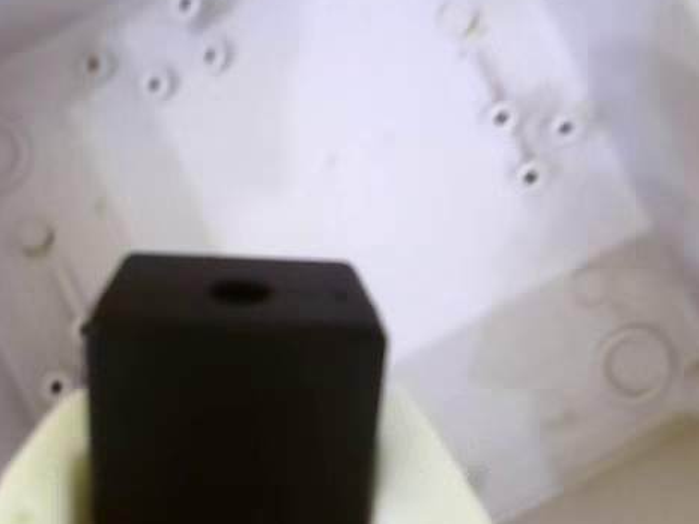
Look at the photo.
the depth at the spot at pixel (387, 219)? (in millimeters) Answer: 208
the depth at the spot at pixel (511, 347)? (in millimeters) Answer: 206
the depth at the spot at pixel (45, 350)? (in millimeters) Answer: 209
the depth at the spot at pixel (54, 299)? (in millimeters) Answer: 209
the depth at the spot at pixel (453, 424)? (in millimeters) Answer: 206
